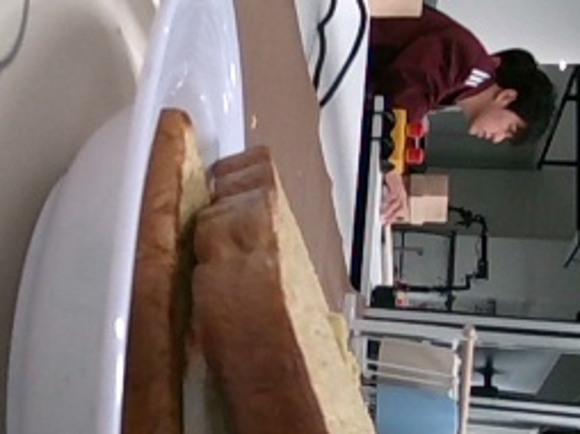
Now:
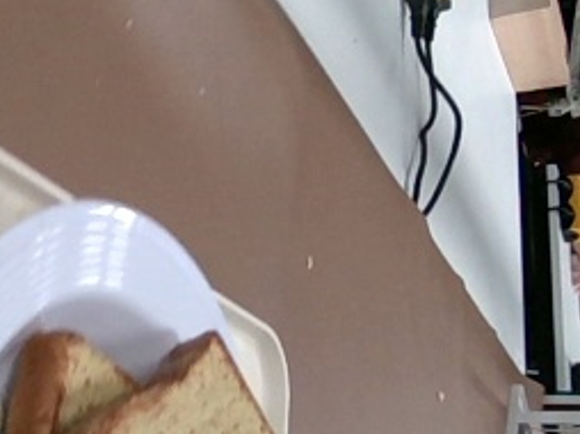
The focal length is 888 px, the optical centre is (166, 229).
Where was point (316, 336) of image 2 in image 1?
hidden
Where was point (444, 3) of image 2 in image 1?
out of view
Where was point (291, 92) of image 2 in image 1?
out of view
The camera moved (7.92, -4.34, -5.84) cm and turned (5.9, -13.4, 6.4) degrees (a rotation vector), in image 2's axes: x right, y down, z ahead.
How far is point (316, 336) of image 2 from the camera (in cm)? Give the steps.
Match in image 1: hidden, so can't triangulate
Estimated depth ≈ 56.9 cm
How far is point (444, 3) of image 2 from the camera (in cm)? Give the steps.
Match in image 1: out of view, so can't triangulate
Estimated depth ≈ 95.1 cm
